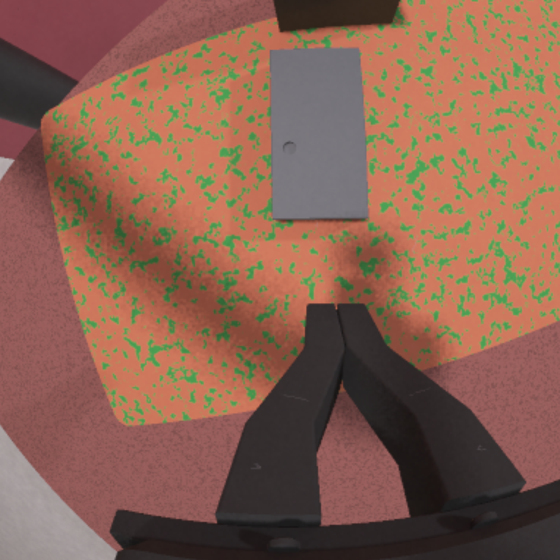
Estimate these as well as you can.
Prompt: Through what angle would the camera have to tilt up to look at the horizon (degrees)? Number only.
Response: 80

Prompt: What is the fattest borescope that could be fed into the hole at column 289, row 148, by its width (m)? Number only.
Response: 0.009

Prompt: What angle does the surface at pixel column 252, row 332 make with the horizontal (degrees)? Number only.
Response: 0

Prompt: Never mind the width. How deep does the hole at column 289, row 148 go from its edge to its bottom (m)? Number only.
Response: 0.003

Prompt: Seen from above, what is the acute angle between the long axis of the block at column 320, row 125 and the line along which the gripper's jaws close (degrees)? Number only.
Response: 89

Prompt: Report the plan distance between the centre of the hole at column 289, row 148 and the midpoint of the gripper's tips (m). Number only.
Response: 0.086

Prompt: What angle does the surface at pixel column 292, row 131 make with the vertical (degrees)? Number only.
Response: 90

